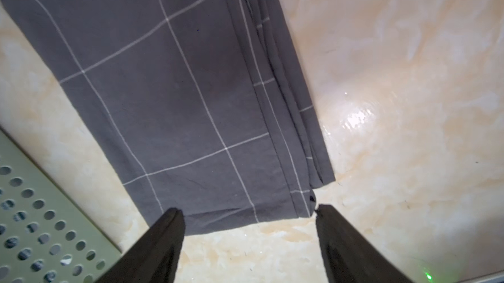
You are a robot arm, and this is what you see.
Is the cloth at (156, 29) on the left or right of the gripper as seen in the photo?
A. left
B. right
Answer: A
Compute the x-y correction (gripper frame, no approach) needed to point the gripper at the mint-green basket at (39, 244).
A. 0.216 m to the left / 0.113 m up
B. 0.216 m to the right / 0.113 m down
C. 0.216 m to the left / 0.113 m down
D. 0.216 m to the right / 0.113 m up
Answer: C
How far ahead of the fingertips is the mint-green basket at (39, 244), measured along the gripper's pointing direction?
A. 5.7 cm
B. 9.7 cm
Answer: A
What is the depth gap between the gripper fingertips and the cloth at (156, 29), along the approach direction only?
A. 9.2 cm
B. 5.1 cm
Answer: A
